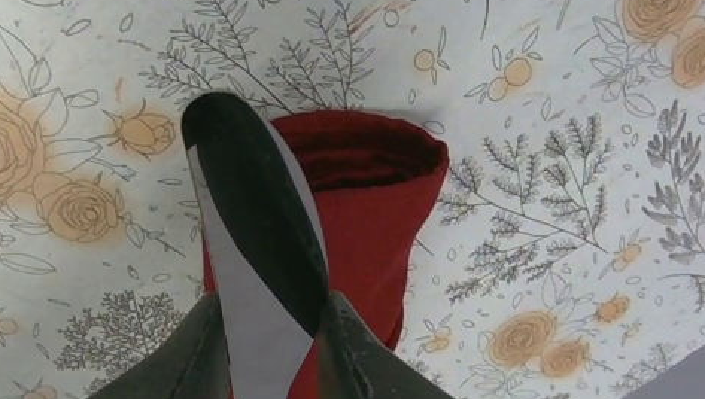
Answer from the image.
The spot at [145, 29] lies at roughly 21 centimeters from the camera.
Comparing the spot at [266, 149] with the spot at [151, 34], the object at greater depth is the spot at [151, 34].
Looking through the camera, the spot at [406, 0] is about 23 centimeters away.
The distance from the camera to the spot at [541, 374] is 38 centimeters.
